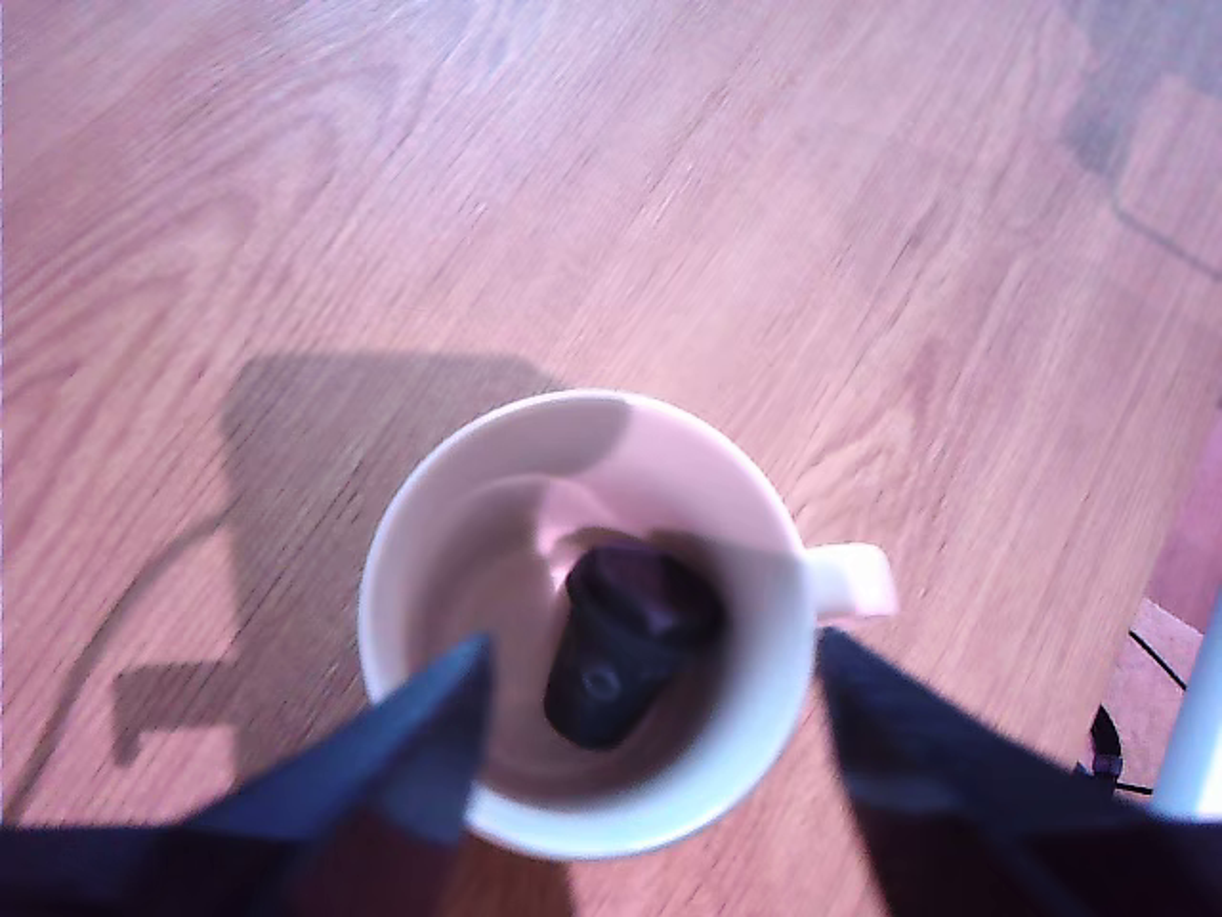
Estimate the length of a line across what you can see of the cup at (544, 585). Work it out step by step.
Actual span: about 8.1 cm
Edge pixels: (409, 478), (770, 764)
Apparent span = sqrt((770 - 409)^2 + (764 - 478)^2) = 461 px
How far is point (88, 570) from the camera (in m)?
0.217
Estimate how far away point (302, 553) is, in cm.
22.6
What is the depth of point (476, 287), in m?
0.259
